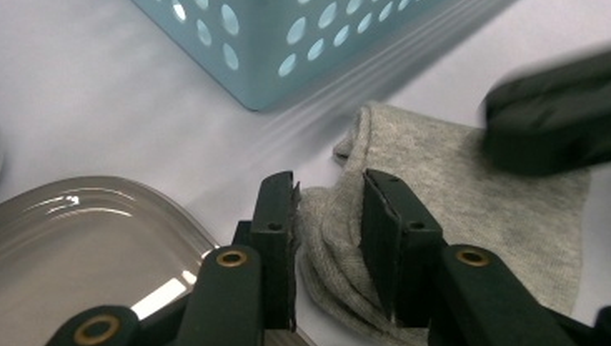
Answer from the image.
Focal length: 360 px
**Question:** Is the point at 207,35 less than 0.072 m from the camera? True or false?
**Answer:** False

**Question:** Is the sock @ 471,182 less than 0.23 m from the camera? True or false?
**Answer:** True

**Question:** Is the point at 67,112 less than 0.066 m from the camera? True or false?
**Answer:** False

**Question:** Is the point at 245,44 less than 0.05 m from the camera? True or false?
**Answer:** False

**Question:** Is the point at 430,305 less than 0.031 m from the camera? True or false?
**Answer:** False

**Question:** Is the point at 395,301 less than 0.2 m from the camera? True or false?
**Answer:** True

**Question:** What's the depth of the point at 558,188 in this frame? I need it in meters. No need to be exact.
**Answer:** 0.11 m

